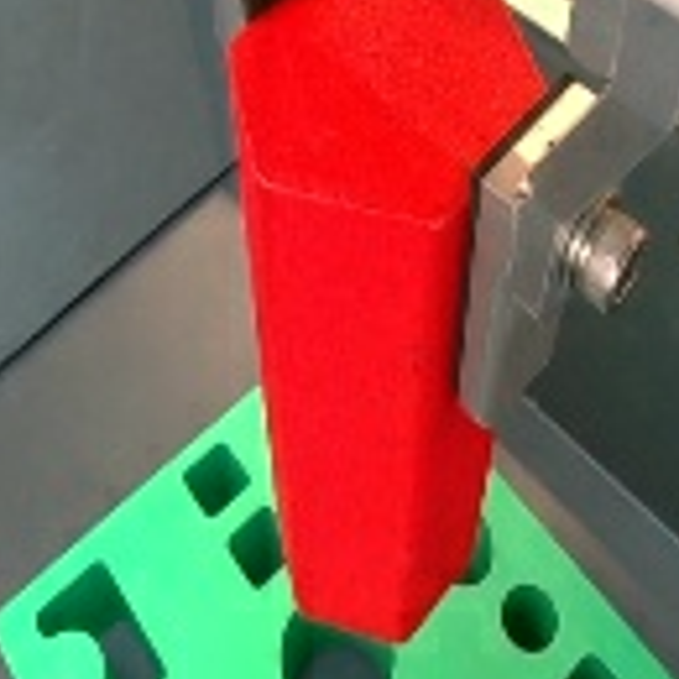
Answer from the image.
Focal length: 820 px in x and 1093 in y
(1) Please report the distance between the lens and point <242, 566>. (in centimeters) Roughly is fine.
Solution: Roughly 42 centimeters.
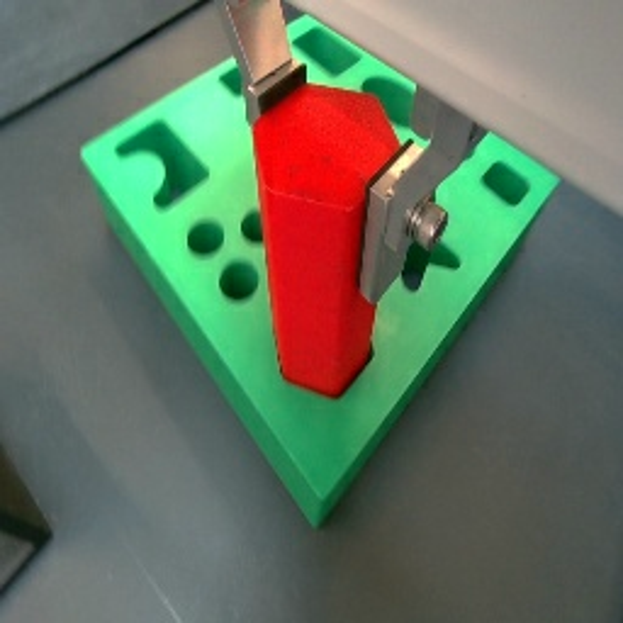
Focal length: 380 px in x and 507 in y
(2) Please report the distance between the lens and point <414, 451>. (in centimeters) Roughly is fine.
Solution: Roughly 22 centimeters.
